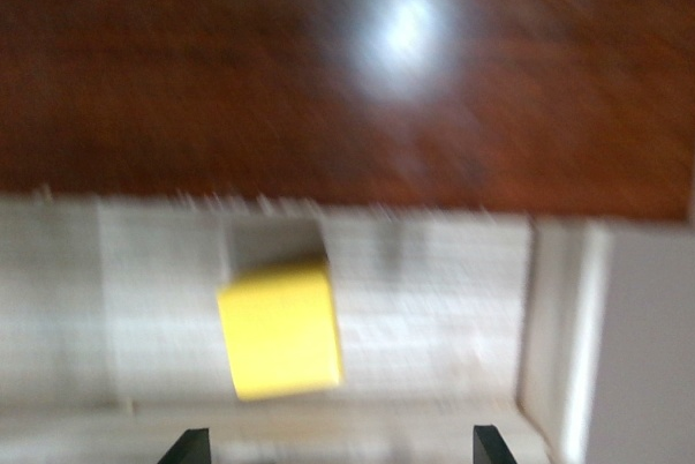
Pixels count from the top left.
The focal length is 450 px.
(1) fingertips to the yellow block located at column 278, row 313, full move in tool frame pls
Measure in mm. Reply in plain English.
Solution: 33 millimeters left, 35 millimeters up and 51 millimeters forward in the hand's frame.
